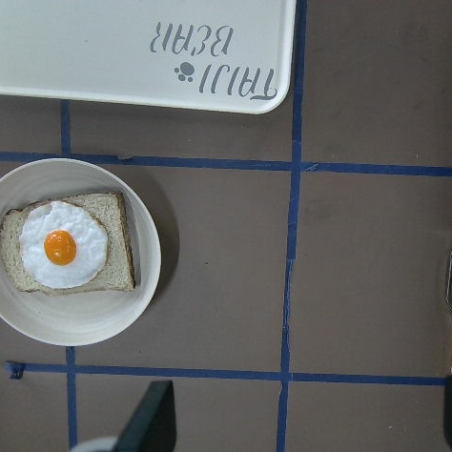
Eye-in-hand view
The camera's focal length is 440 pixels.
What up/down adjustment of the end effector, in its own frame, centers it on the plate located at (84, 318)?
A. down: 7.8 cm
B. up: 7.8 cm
A. down: 7.8 cm
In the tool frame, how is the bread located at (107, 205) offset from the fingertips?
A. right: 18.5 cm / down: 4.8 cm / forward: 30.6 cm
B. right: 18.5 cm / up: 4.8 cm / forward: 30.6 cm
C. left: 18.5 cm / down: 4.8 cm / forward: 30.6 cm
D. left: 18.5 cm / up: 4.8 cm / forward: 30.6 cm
D. left: 18.5 cm / up: 4.8 cm / forward: 30.6 cm
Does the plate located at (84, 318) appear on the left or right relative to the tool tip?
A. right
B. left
B. left
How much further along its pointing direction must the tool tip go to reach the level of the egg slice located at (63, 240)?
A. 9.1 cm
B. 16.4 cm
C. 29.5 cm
C. 29.5 cm
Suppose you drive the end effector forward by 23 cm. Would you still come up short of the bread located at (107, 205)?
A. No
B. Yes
B. Yes
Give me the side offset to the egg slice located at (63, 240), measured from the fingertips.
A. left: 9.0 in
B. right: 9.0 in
A. left: 9.0 in
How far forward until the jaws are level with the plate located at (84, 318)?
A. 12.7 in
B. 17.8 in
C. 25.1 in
A. 12.7 in
